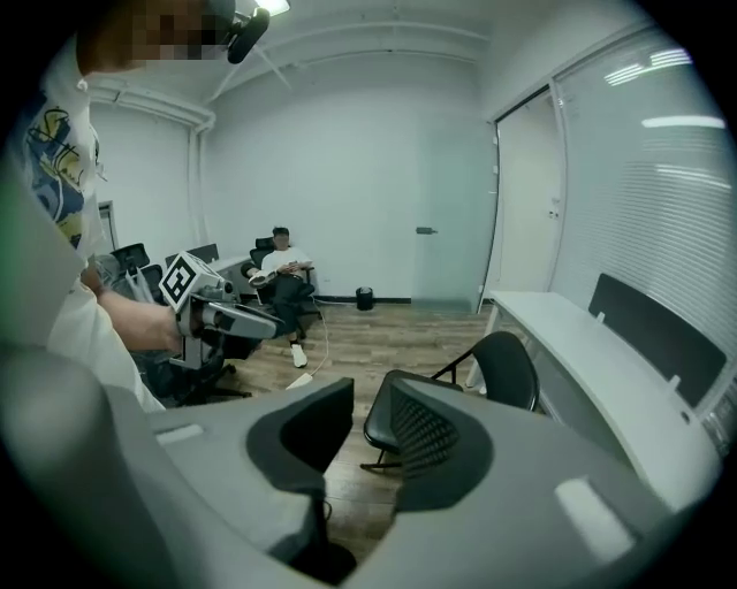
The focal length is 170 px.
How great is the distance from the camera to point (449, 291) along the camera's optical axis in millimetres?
2009

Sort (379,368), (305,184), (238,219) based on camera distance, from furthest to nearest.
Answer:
(238,219) > (305,184) > (379,368)

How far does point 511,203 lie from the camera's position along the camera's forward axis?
5.605 feet

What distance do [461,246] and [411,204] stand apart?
2.401 ft

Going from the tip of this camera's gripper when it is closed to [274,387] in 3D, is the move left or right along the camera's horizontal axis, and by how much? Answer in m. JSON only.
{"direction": "left", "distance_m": 0.717}

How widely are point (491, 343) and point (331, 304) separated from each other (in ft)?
6.831

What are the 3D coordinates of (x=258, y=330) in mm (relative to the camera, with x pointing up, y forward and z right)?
(-49, 206, -147)

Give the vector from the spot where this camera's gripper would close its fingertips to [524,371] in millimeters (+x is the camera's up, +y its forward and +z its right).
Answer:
(-162, 258, 440)

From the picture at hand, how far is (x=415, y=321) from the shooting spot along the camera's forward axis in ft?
6.502

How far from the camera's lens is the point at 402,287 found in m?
2.203

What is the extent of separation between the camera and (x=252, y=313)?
0.781 feet

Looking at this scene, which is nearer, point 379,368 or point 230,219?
point 379,368

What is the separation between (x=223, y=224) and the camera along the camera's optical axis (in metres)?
2.140

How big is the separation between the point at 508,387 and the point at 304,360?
1408 mm

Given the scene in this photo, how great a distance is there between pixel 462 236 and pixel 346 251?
4.502 ft

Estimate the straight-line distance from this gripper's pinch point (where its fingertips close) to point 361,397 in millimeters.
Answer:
1212

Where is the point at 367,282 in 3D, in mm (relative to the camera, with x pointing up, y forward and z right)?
(150, 2239, -18)

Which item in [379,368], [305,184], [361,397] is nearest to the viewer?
[361,397]

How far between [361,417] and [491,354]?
0.872 m

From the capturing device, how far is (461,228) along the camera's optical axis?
5.622 ft

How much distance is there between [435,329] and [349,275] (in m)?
1.243

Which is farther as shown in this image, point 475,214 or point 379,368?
point 475,214

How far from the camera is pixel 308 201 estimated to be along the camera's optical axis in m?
1.893

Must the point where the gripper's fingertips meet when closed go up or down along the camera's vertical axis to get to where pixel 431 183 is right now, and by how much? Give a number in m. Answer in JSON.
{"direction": "up", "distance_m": 1.226}

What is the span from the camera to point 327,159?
1681 mm

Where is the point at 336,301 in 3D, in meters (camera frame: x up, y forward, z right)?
(-0.113, 2.415, -0.457)

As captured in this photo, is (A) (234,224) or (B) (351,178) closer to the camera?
(B) (351,178)
